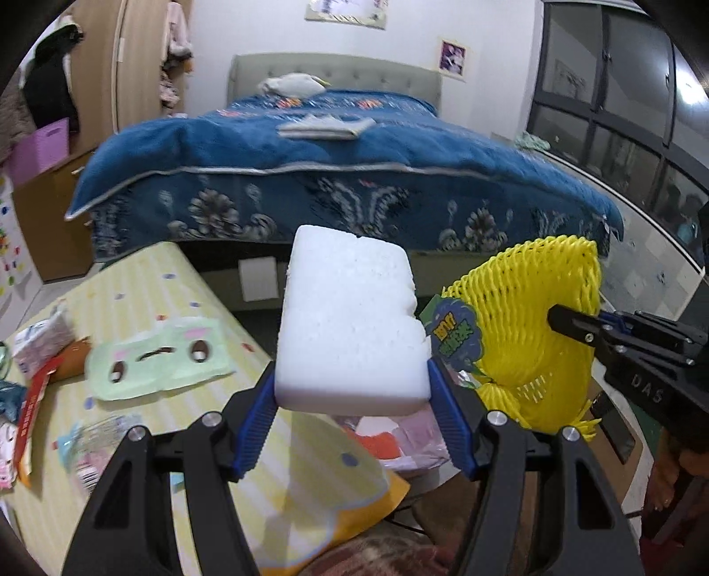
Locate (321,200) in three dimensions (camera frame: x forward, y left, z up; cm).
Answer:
(48.6, 6.1, 18.6)

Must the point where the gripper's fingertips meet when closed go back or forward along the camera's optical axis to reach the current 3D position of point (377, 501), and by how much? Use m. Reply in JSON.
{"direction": "forward", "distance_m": 0.030}

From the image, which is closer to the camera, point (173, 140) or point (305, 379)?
point (305, 379)

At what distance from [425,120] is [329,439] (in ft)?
6.25

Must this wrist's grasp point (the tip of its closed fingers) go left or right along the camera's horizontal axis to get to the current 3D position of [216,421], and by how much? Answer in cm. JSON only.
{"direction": "left", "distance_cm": 4.1}

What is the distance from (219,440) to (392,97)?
2446 millimetres

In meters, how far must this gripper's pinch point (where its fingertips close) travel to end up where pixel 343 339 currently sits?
0.03

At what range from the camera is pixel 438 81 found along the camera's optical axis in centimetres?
188.7

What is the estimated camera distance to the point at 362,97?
1.68 meters

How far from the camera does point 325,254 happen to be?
0.14 meters

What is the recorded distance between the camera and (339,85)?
5.762ft

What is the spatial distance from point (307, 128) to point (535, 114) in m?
2.39

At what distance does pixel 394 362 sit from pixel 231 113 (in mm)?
1310

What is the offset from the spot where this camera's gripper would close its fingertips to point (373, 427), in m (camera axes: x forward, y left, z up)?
(0.388, -0.040, -0.228)

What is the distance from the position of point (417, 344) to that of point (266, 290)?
0.54 m

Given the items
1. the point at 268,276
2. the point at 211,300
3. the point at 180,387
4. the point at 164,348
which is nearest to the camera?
the point at 180,387

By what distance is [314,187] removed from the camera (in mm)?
468

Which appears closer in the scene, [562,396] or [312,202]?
[562,396]

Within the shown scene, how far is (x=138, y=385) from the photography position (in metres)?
0.19

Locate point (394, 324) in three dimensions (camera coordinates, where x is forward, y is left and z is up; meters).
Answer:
(0.122, -0.018, -0.011)

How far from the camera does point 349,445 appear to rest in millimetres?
209

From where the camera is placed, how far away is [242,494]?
14.5 cm

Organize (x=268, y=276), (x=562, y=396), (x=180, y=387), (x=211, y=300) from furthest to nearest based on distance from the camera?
(x=268, y=276)
(x=211, y=300)
(x=180, y=387)
(x=562, y=396)

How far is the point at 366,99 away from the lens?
166.1cm

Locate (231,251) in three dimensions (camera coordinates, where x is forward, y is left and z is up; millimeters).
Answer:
(541, 262, 104)

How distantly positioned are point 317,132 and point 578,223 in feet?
2.92

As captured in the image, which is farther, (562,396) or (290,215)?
(290,215)
